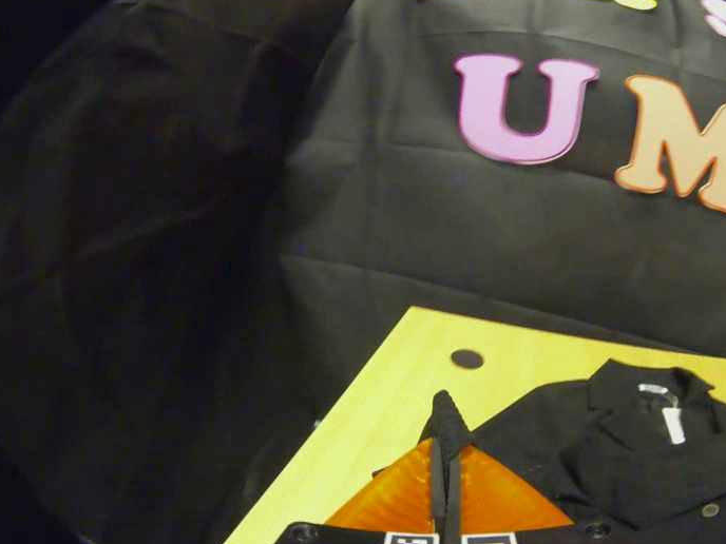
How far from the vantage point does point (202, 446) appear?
22.53 inches

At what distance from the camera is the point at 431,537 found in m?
0.06

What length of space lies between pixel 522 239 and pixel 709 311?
48.3 cm

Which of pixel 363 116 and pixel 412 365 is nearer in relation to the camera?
pixel 412 365

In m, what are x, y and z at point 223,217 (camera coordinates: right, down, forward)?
(-0.285, -0.122, 0.622)

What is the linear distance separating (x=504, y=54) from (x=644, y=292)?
67.8 cm

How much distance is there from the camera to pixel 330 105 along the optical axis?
2.538 ft

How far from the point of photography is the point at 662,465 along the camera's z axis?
17.5 cm

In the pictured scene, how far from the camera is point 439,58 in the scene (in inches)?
24.66

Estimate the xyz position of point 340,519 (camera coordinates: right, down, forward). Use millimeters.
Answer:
(-13, 80, 72)

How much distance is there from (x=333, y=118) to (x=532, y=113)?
1.578ft

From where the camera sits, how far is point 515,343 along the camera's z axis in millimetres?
485

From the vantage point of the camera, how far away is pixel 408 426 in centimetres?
33.4

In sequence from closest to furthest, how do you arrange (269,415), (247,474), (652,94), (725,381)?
(725,381), (652,94), (247,474), (269,415)

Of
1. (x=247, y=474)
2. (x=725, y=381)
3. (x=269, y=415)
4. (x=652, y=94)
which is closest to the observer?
(x=725, y=381)

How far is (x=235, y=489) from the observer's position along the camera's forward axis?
0.64 m

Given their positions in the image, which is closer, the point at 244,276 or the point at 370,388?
the point at 370,388

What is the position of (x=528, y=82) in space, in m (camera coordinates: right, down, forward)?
(0.311, -0.469, 0.537)

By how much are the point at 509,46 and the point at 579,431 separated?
2.717 feet

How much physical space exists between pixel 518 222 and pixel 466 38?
1.739ft

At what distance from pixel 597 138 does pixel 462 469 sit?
68.6 cm

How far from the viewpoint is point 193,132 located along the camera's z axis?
45.8 cm

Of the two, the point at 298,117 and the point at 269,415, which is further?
the point at 269,415
